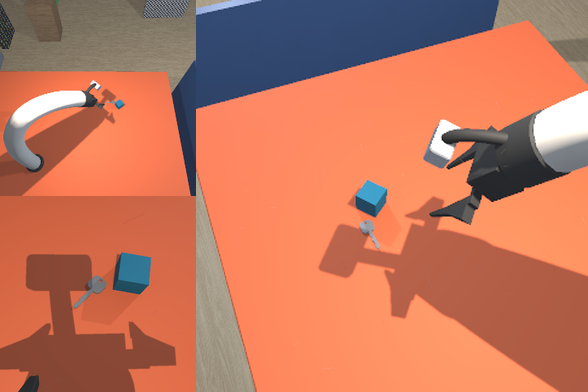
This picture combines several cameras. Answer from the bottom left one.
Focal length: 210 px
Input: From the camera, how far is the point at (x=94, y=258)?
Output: It's about 30 cm away.
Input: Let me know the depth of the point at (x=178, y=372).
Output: It's roughly 26 cm from the lens.
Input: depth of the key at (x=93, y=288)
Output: I'd say 28 cm.
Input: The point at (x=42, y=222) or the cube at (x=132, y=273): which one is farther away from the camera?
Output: The point at (x=42, y=222), it's more distant.
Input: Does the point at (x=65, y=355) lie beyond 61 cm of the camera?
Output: No.
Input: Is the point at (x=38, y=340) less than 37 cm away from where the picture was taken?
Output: Yes.
